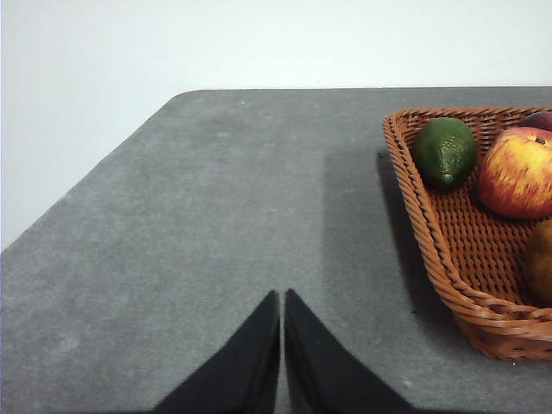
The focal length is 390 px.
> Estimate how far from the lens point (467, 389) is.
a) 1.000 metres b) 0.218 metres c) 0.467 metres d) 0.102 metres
b
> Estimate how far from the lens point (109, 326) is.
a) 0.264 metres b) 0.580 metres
a
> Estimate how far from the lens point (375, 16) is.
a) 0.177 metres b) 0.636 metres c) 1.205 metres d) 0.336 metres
b
